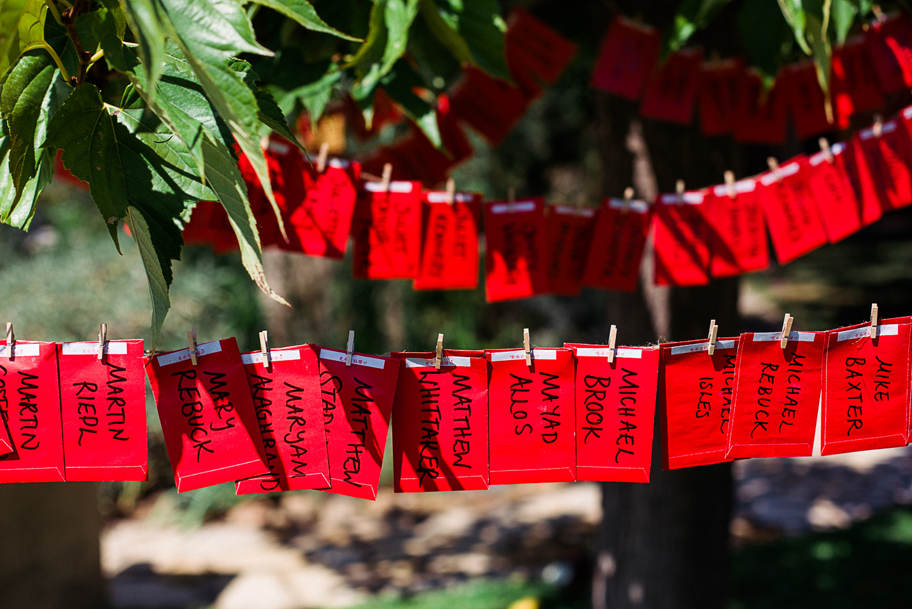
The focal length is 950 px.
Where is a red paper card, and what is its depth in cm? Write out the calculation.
Location: (357, 417)
Opposite edges: (355, 496), (357, 353)
Apparent size = √((357 - 355)² + (496 - 353)²) = 143 px
Actual size ≈ 11.9 cm
Distance = focal length · actual size / apparent size = 950 · 11.9 / 143 = 79.1 cm
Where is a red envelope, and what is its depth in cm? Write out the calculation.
Location: (206, 417)
Opposite edges: (188, 351), (224, 480)
Apparent size = √((224 - 188)² + (480 - 351)²) = 134 px
Actual size ≈ 11.1 cm
Distance = focal length · actual size / apparent size = 950 · 11.1 / 134 = 78.7 cm
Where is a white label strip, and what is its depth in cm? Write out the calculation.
Location: (701, 347)
Opposite edges: (670, 351), (734, 344)
Apparent size = √((734 - 670)² + (351 - 344)²) = 64 px
Actual size ≈ 5.5 cm
Distance = focal length · actual size / apparent size = 950 · 5.5 / 64 = 81.6 cm
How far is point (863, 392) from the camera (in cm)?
83.1
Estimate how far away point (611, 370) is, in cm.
80.9
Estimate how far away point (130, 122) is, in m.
0.683
